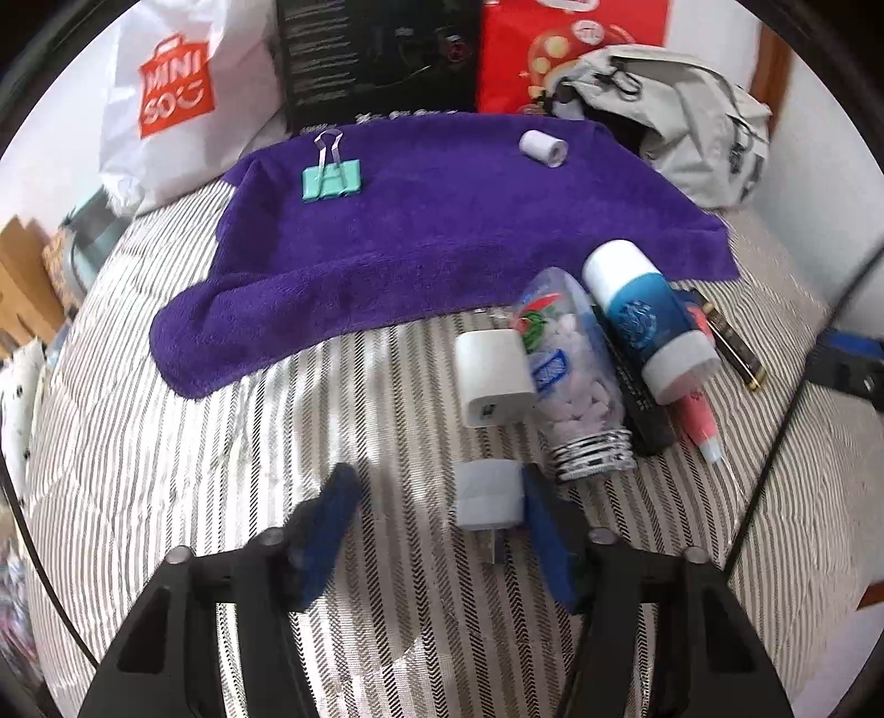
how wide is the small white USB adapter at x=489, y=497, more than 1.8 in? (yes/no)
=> no
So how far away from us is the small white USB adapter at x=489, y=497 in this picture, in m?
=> The z-distance from the camera to the small white USB adapter at x=489, y=497 is 0.100 m.
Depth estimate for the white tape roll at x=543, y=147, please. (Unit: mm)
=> From the lens, the white tape roll at x=543, y=147 is about 229 mm away.
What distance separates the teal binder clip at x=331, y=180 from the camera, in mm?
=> The range from the camera to the teal binder clip at x=331, y=180 is 206 mm.
